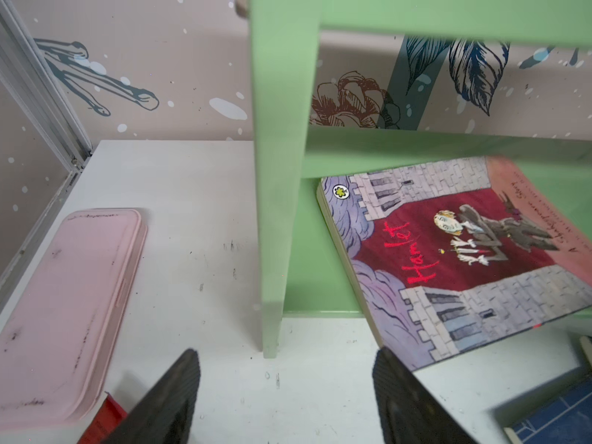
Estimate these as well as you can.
Would rotating the camera to the left push the book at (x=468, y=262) further from the centre of view?
yes

In a horizontally flipped, selfie-style version of this photo, is the book on the right or left?
left

If only the left half of the picture were kept, would the pink case at (x=39, y=381) be cropped out?
no

